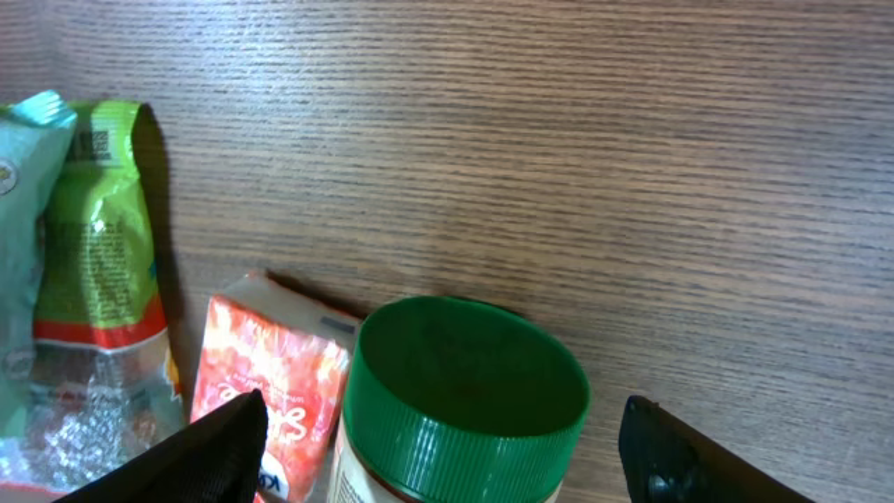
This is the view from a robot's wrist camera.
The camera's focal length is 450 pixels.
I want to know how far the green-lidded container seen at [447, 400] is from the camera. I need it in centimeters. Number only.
10.3
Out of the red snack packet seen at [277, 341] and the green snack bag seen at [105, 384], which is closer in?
red snack packet
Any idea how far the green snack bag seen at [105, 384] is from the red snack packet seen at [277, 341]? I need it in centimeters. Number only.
8.4
